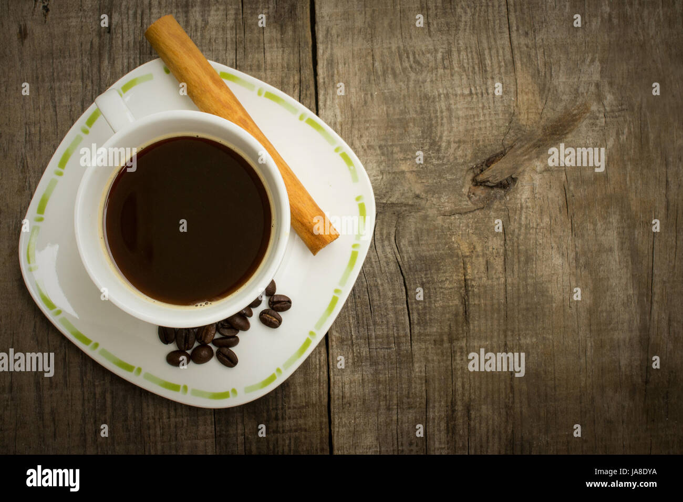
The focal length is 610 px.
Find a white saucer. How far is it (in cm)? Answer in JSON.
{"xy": [292, 278], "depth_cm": 27.0}
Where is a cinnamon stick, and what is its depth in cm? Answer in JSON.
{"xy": [235, 113], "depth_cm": 26.1}
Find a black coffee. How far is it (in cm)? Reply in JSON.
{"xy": [187, 221], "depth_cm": 25.0}
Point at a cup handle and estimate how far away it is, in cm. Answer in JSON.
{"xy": [114, 109], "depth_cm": 24.1}
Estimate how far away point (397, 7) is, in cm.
30.0
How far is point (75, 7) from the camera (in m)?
0.296
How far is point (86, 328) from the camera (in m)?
0.267
